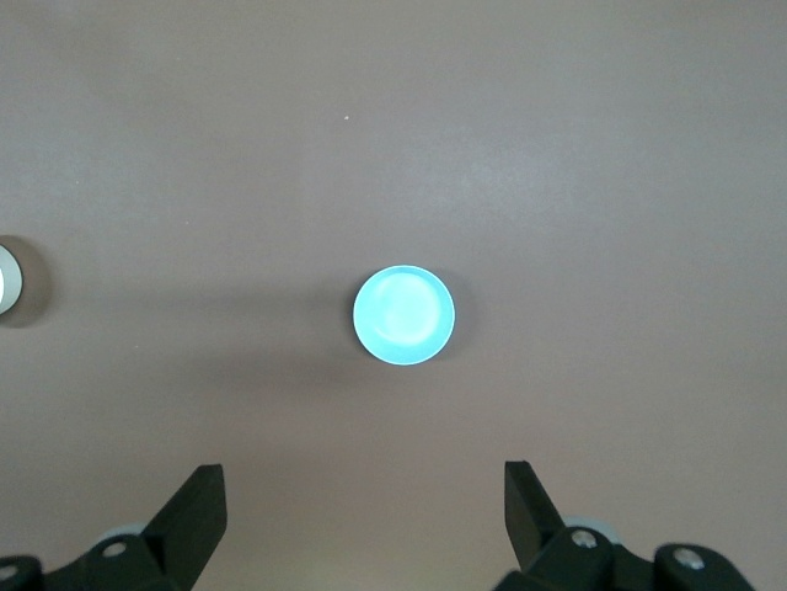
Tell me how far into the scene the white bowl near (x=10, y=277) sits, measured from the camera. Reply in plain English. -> It's 22.5 inches away.
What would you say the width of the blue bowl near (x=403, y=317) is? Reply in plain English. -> 5.0 inches or so.
